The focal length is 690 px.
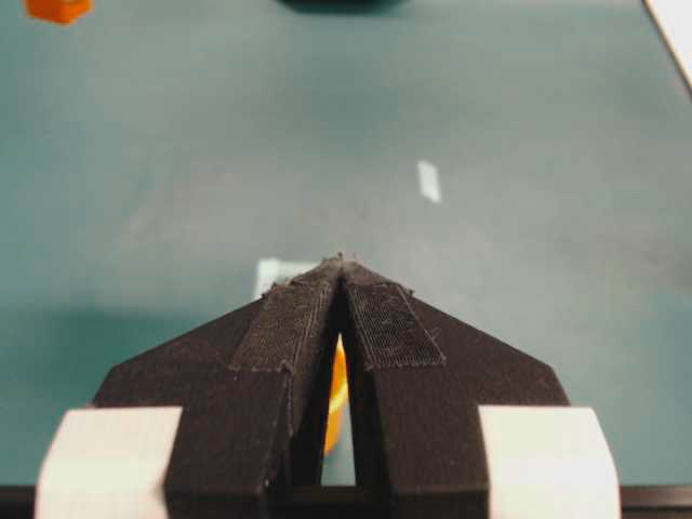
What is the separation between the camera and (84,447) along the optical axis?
60 millimetres

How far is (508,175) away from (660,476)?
0.752ft

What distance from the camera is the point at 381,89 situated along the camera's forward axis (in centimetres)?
55.1

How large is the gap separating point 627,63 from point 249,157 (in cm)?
34.2

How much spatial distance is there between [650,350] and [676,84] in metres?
0.29

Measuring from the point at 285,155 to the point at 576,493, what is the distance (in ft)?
1.48

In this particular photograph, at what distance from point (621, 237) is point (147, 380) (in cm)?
43.8

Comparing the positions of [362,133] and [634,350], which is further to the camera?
[362,133]

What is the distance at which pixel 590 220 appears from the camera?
0.47 meters

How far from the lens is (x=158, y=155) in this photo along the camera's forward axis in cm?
49.2

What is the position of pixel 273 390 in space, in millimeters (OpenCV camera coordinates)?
(-6, 13, 68)

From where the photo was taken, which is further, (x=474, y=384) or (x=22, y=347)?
(x=22, y=347)

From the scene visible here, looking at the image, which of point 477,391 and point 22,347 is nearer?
point 477,391

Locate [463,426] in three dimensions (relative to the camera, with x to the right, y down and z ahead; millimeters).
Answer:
(12, 16, 63)

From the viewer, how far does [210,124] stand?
0.52m

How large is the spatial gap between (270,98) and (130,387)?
488 millimetres

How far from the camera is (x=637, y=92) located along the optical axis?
565mm

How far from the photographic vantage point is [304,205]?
46.0cm

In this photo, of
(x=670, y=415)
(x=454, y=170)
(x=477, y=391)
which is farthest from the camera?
(x=454, y=170)

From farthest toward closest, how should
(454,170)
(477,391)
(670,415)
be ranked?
(454,170) → (670,415) → (477,391)

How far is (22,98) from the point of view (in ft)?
1.73

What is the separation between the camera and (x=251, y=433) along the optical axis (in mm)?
62

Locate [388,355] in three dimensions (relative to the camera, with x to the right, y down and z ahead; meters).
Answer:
(0.006, 0.011, 0.076)
